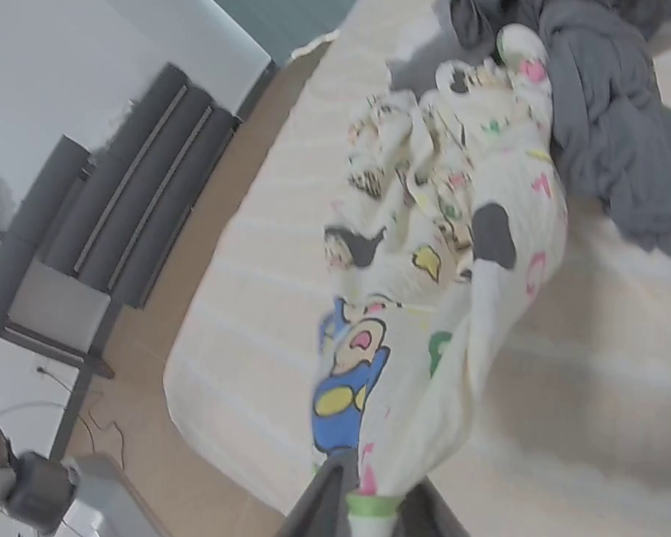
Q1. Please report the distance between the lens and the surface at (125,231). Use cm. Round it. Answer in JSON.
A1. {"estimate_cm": 173}

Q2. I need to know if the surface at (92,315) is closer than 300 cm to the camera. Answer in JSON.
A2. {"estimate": true}

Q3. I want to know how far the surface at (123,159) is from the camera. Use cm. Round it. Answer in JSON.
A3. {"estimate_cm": 170}

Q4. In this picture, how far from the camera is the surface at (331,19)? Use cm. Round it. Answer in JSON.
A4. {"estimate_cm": 180}

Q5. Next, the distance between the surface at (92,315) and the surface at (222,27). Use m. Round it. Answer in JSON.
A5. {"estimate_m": 1.79}

